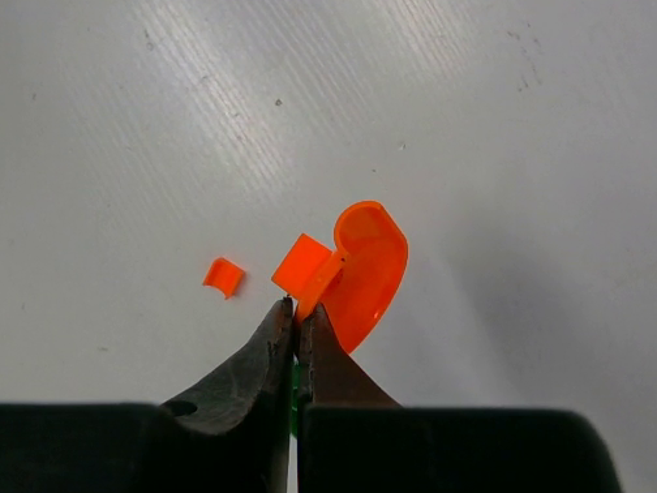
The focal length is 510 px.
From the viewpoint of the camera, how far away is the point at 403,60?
0.770 ft

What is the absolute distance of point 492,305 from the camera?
0.247 meters

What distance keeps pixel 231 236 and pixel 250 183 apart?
0.031 m

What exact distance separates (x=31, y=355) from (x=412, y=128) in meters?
0.267

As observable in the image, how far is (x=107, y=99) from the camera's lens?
27.0cm

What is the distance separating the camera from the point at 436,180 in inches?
9.52

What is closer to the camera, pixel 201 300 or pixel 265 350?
pixel 265 350

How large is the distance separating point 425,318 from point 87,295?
194 mm

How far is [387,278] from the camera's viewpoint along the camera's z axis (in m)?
0.152

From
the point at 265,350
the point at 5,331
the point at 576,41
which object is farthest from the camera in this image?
the point at 5,331

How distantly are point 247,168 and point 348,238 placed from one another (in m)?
0.138

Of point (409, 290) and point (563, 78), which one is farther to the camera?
point (409, 290)

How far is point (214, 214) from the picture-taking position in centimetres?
26.9

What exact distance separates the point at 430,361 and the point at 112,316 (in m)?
0.182

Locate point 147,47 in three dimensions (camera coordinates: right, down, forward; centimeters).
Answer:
(-9.2, -10.2, 25.9)

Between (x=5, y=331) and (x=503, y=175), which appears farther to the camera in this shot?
(x=5, y=331)

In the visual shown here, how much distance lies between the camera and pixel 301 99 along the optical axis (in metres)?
0.248

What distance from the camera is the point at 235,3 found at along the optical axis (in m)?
0.246

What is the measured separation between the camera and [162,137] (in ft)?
0.877

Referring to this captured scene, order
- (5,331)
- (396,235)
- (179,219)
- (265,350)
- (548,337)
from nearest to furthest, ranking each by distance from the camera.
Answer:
1. (265,350)
2. (396,235)
3. (548,337)
4. (179,219)
5. (5,331)

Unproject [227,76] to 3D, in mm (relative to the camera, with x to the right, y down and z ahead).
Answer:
(-50, -84, 253)

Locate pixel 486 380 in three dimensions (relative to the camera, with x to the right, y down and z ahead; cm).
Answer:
(7.9, 6.6, 25.5)

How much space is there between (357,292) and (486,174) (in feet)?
0.385
